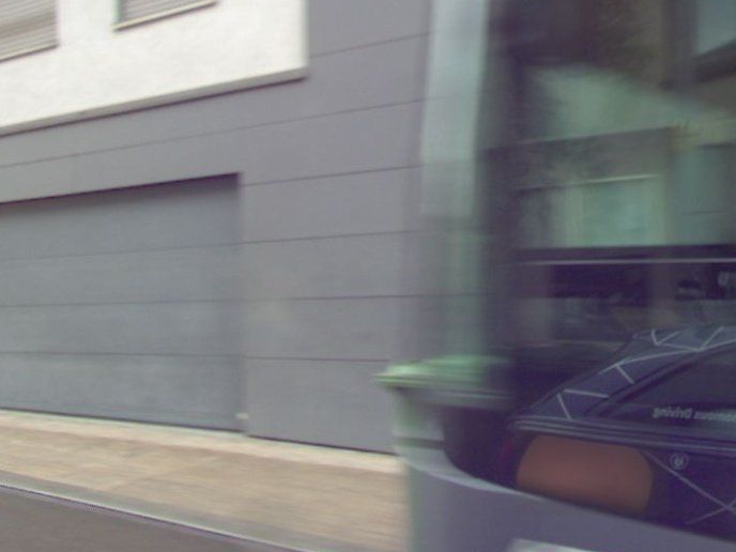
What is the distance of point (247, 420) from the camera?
30.9 feet

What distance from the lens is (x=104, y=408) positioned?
35.5 feet

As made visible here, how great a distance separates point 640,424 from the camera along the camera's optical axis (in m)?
7.48

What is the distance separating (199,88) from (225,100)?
1.56ft

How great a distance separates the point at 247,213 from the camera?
31.0ft

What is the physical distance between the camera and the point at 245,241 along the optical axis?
942 cm

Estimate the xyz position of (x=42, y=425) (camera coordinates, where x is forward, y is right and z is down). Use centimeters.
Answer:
(1086, -330, 147)

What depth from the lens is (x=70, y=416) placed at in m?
11.1

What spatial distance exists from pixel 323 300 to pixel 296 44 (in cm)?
218

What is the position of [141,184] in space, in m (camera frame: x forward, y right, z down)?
(10.30, -2.18, -0.86)

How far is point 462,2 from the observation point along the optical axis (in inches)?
88.1

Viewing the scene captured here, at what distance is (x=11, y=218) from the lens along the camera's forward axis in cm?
1171

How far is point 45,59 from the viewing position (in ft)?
37.1

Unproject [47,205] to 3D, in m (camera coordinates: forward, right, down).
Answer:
(11.36, -3.41, -0.73)
